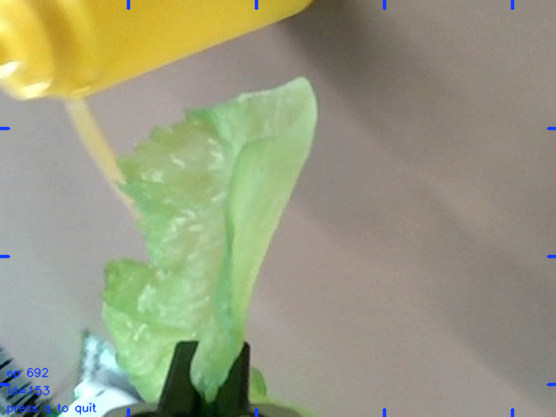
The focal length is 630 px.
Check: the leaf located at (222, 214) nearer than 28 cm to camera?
yes
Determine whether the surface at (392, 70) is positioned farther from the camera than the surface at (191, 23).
yes
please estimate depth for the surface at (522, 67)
approximately 25.0 cm
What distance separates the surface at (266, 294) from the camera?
approximately 42.9 cm
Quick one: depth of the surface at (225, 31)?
approximately 25.3 cm
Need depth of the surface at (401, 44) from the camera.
approximately 27.8 cm
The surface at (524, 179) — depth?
approximately 27.2 cm
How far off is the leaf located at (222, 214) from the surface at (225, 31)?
approximately 13.1 cm
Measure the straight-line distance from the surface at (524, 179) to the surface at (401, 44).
approximately 7.9 cm
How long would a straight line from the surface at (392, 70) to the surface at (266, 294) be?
approximately 19.5 cm
